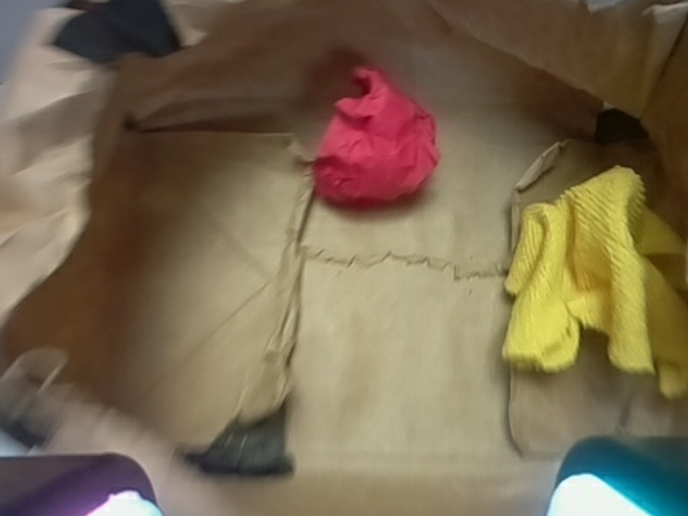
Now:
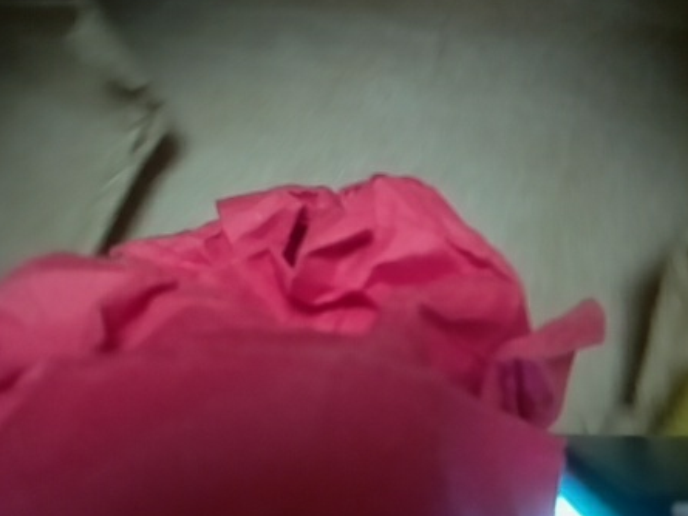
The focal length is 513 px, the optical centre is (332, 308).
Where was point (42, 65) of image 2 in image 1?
[263, 155]
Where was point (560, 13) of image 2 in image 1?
[469, 103]
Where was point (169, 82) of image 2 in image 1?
[316, 156]
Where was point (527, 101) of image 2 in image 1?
[460, 141]
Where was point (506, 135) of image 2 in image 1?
[454, 156]
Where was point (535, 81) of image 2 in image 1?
[462, 132]
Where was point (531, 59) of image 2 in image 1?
[459, 124]
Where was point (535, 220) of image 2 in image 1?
[471, 189]
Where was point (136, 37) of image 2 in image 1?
[299, 139]
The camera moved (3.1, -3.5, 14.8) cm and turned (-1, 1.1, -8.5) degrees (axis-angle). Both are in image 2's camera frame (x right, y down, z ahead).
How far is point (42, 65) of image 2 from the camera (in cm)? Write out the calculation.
In image 1: (263, 155)
Lens distortion: too large to triangulate
Depth ≈ 9.7 cm
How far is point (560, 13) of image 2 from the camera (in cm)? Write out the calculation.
In image 1: (469, 103)
Lens distortion: too large to triangulate
Depth ≈ 9.9 cm
